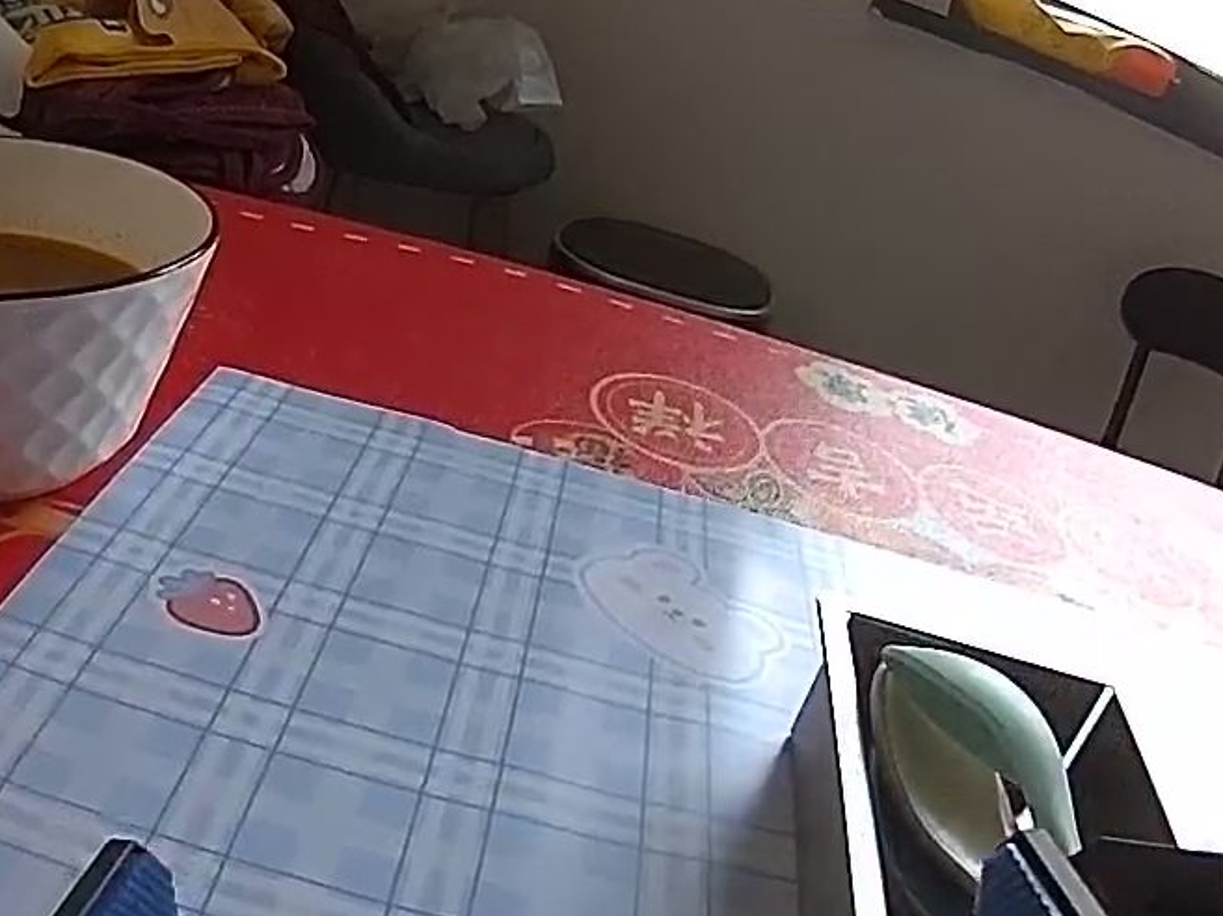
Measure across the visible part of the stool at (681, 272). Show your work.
True size ≈ 22.3 cm
Opposite edges: (557, 235), (771, 299)
Apparent size = sqrt((771 - 557)^2 + (299 - 235)^2) = 223 px
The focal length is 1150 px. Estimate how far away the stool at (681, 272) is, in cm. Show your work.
Depth = focal length * true size / apparent size = 1150 * 22.3 / 223 = 115.0 cm
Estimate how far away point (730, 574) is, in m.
0.366
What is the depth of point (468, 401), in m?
0.426
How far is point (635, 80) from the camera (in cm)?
117.0
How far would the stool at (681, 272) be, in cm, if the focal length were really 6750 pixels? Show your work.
Depth = focal length * true size / apparent size = 6750 * 22.3 / 223 = 675.0 cm
